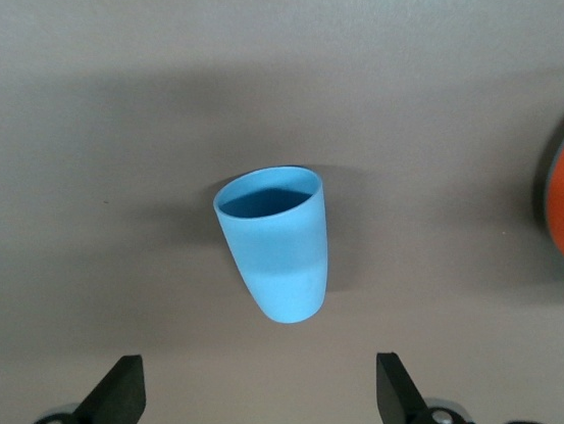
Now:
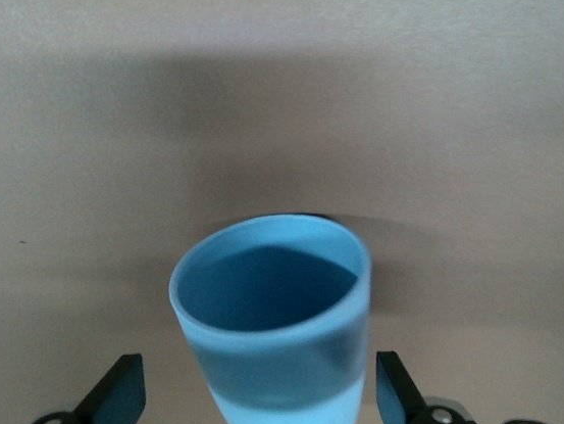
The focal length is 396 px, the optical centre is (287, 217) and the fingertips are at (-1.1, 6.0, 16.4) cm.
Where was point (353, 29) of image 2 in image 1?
[297, 52]
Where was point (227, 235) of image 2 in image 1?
[241, 181]
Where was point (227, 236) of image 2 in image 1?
[241, 182]
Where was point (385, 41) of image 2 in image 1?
[318, 59]
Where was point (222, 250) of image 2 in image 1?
[238, 192]
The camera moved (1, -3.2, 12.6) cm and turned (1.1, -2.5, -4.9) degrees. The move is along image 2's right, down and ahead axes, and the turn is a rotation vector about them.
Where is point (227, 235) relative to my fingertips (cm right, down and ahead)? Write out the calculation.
Same point in image 1: (241, 181)
Lens distortion: small
With the camera's turn undone = (241, 181) rotated by (-1.1, 2.5, 4.9) degrees = (261, 186)
Disparity in y = 186 − 235 = -49 px
Pixels from centre = 186 − 217 = -31 px
Depth = (focal length × move down − pixels from centre × move ahead) / disparity = (396 × (-3.2) − (-31) × 12.6) / (-49) = (-1267.2 − (-390.6)) / (-49) = -876.6 / (-49) = 17.9 cm
Right of the camera = (x − centre x) × depth / focal length = (227 − 287) × 17.9 / 396 = -2.7 cm
Down from the camera = (y − centre y) × depth / focal length = (235 − 217) × 17.9 / 396 = 0.8 cm
Offset = (right, down, depth) − fingertips = (-2.7, 0.8, 17.9) − (-1.1, 6.0, 16.4) = (-1.6, -5.2, 1.5) cm
Between the fingers? no
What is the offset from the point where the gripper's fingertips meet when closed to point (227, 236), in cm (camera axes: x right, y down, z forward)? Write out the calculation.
Same point in image 1: (241, 182)
Lens distortion: small
With the camera's turn undone = (241, 182) rotated by (-1.1, 2.5, 4.9) degrees = (261, 187)
Disparity in y = 187 − 236 = -49 px
Pixels from centre = 187 − 217 = -30 px
Depth = (focal length × move down − pixels from centre × move ahead) / disparity = (396 × (-3.2) − (-30) × 12.6) / (-49) = (-1267.2 − (-378)) / (-49) = -889.2 / (-49) = 18.1 cm
Right of the camera = (x − centre x) × depth / focal length = (227 − 287) × 18.1 / 396 = -2.7 cm
Down from the camera = (y − centre y) × depth / focal length = (236 − 217) × 18.1 / 396 = 0.9 cm
Offset = (right, down, depth) − fingertips = (-2.7, 0.9, 18.1) − (-1.1, 6.0, 16.4) = (-1.6, -5.1, 1.7) cm
Between the fingers? no
